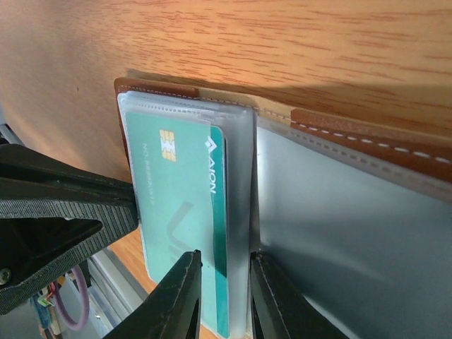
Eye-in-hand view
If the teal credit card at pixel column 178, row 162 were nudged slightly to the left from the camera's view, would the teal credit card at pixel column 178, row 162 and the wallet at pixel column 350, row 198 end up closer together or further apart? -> further apart
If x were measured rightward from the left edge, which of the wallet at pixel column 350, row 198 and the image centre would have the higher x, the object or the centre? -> the object
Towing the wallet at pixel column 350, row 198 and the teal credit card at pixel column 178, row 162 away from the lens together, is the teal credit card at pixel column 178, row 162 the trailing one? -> no
